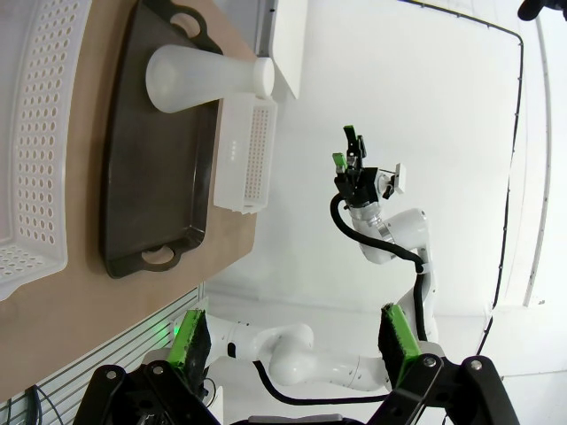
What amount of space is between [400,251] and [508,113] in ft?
4.59

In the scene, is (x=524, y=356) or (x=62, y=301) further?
(x=524, y=356)

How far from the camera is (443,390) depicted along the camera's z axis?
8.4 centimetres

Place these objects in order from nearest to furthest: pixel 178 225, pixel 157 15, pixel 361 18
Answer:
pixel 157 15 < pixel 178 225 < pixel 361 18

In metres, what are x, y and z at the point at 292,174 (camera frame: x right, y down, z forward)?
(0.050, -0.213, 1.615)

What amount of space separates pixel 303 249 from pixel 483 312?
1.13 metres

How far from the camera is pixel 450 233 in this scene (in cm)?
154.7

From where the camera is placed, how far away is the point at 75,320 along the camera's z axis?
1.047 feet

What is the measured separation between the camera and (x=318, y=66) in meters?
1.51

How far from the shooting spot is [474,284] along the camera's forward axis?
61.03 inches

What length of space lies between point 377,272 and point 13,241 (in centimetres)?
162.1

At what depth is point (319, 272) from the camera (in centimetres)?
167.2

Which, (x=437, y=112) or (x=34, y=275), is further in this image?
(x=437, y=112)

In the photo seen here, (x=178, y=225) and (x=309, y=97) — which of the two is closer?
(x=178, y=225)

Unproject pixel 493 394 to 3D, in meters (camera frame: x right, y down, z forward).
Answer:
(0.062, 0.052, 0.069)

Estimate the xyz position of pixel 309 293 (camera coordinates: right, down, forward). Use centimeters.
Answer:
(14.4, 41.3, 169.3)

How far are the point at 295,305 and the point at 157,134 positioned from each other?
1420mm

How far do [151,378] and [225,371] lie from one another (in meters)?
1.80

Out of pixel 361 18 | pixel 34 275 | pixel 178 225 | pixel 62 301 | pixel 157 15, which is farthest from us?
pixel 361 18

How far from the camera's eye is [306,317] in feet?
5.61

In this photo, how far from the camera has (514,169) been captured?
144.1cm

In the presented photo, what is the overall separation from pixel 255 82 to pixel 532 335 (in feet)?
7.20

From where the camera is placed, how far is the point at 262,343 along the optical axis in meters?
0.92
